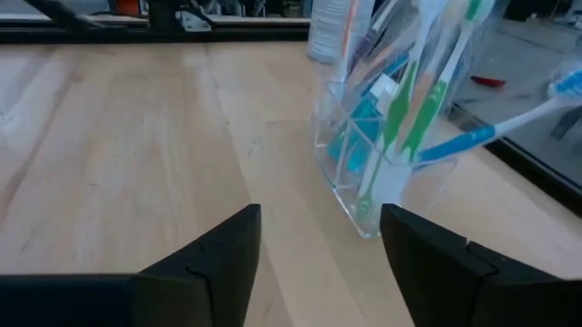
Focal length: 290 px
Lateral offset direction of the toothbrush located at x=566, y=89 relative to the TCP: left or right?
right
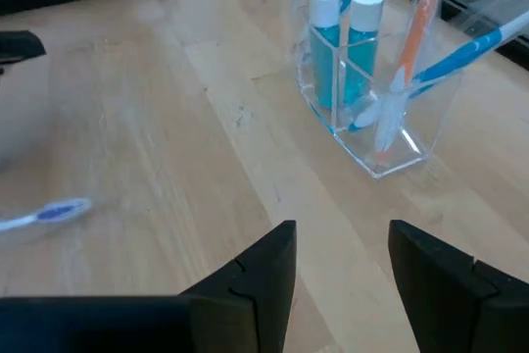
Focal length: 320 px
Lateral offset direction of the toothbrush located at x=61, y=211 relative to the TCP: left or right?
left
